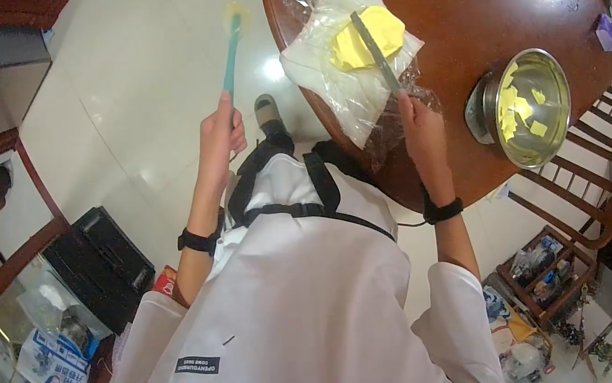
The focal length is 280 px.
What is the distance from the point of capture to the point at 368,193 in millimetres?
500

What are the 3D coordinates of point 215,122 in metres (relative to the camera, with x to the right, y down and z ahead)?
(-0.130, -0.096, 0.376)

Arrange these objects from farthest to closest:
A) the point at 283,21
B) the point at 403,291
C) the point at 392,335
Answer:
the point at 283,21, the point at 403,291, the point at 392,335

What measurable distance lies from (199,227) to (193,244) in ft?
0.087

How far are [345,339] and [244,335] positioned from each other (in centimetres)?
7.8

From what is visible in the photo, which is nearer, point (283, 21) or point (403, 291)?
point (403, 291)

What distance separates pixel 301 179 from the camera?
17.69 inches

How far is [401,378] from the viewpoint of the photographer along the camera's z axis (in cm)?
17.2

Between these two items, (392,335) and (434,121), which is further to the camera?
(434,121)

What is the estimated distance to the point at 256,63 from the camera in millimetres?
1140

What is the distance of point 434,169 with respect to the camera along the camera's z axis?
0.411 meters

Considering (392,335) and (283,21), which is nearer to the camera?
(392,335)

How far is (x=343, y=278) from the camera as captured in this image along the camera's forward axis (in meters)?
0.266

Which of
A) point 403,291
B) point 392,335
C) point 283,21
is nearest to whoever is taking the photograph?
point 392,335

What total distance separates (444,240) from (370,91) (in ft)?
1.051

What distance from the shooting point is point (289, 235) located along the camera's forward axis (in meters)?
0.325

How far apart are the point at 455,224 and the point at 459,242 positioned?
0.031m

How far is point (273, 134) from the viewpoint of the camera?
120.1cm

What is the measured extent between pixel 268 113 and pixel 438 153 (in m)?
0.904

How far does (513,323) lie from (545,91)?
62.56 inches

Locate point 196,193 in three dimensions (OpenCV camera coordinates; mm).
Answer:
(-152, 4, 368)

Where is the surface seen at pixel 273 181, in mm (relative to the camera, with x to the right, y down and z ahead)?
(-54, -16, 456)

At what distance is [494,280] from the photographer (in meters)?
1.589
